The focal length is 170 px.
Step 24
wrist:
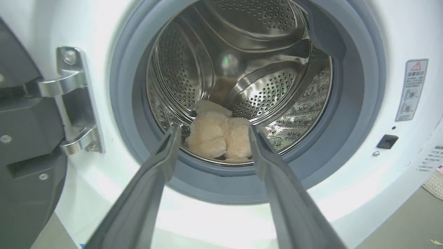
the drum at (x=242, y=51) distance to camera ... 0.528 meters
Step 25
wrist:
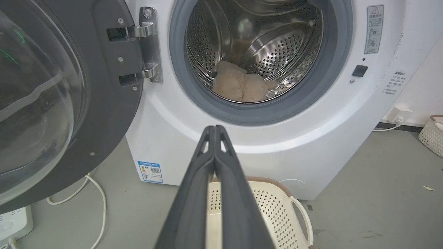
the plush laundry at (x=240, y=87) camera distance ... 0.590 meters
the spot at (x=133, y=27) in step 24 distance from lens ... 0.166 meters
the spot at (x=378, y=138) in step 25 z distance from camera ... 0.926 meters
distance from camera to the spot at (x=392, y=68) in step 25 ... 0.293 meters
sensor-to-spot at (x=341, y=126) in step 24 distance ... 0.234 meters
